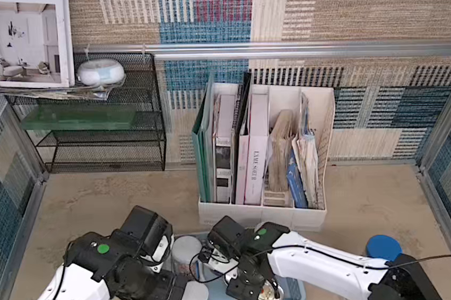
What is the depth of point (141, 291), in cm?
64.7
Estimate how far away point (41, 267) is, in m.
1.024
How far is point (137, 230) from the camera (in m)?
0.598
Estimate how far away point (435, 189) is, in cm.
121.7
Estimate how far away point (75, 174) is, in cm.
123.6
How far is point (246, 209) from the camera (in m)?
1.045
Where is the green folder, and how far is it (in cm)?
(202, 132), 86.7 cm
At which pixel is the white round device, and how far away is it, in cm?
(97, 72), 87.6 cm
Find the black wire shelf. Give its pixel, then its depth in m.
(110, 117), 1.048 m
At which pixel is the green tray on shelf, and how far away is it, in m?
(96, 117), 1.041 m
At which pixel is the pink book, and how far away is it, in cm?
(252, 160), 97.7 cm
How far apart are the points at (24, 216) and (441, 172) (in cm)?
123.9
